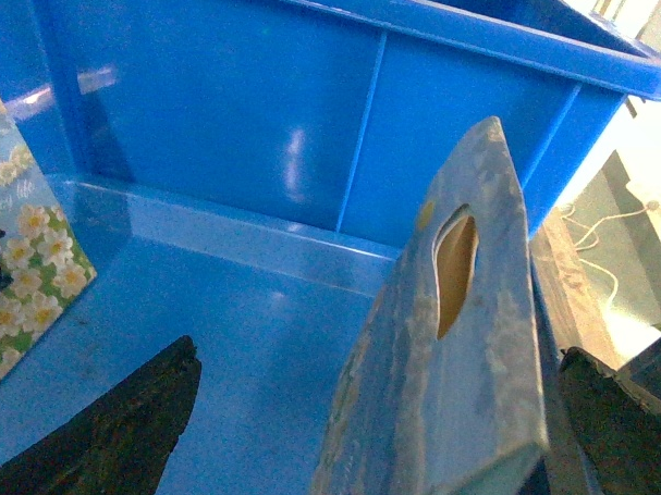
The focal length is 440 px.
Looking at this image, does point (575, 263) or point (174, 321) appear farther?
point (575, 263)

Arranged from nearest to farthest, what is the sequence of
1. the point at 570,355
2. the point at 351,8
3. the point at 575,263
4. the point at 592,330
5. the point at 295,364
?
the point at 570,355 < the point at 351,8 < the point at 295,364 < the point at 592,330 < the point at 575,263

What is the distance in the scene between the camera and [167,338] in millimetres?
251

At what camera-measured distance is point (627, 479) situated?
0.080 m

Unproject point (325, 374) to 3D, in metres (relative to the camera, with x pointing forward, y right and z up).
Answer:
(0.248, -0.003, -0.073)

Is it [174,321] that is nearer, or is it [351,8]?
[351,8]

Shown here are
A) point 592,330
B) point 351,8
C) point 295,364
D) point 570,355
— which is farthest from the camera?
point 592,330

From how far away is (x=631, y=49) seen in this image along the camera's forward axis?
9.14 inches

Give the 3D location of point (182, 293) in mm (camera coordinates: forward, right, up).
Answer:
(278, -94, -29)

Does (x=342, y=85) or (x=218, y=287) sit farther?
(x=218, y=287)

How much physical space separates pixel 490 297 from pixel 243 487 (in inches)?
6.61

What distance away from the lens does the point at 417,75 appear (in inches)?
8.81

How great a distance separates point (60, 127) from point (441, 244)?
0.884ft

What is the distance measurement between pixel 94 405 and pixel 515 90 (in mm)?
227

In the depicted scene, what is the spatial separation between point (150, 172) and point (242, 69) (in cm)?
10.8

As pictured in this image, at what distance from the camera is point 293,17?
21.8 cm

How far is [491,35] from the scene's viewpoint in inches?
8.03

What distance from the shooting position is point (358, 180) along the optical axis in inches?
10.73

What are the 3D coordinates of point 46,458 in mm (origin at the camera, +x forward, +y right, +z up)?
(64, -42, -31)

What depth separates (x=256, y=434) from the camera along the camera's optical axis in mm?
218

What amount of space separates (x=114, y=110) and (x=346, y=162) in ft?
0.488

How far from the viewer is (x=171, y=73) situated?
25.1 centimetres

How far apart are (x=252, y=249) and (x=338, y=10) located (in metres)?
0.159
